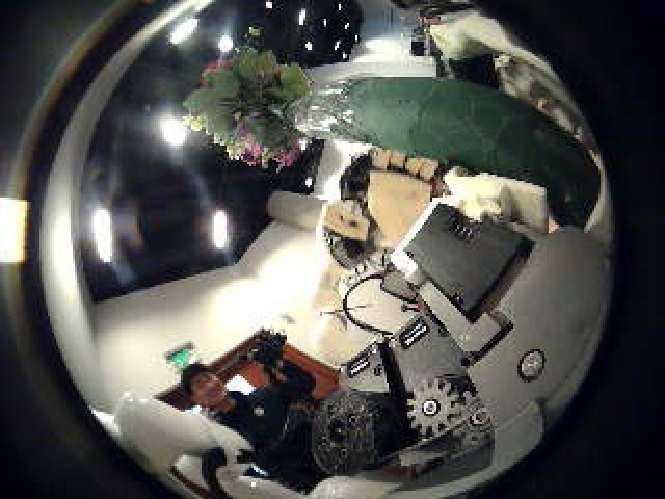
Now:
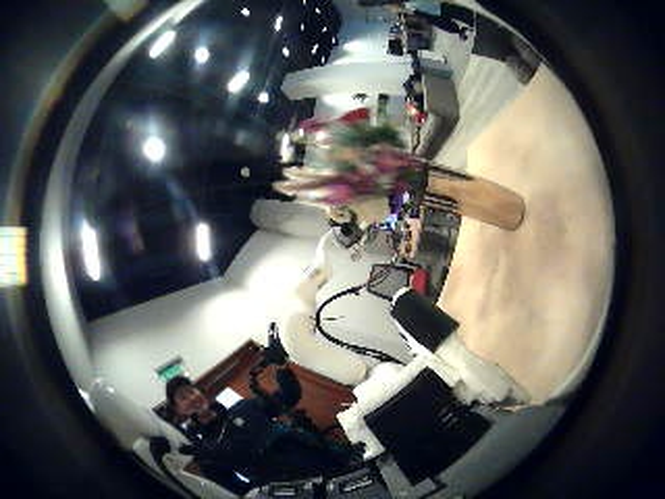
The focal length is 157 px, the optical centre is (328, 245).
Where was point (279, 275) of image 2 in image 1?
[294, 266]
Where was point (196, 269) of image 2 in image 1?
[211, 255]
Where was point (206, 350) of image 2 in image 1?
[219, 336]
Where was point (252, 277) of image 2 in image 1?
[267, 266]
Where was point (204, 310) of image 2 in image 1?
[218, 297]
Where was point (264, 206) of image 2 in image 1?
[281, 198]
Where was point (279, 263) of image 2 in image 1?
[294, 254]
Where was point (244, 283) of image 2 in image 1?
[258, 272]
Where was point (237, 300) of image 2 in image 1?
[252, 287]
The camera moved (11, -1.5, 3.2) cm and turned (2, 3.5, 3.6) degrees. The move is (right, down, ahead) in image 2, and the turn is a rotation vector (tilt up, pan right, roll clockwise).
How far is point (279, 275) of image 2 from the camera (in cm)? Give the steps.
In image 1: (294, 266)
Lens distortion: small
Without the rotation = (294, 266) rotated by (-2, -3.5, -3.6) degrees = (285, 274)
Disparity in x = 285 − 279 = 6 px, too small to triangulate
Estimated depth ≈ 254.1 cm
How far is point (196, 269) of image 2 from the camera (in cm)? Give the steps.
In image 1: (211, 255)
Lens distortion: too large to triangulate
Estimated depth ≈ 227.9 cm
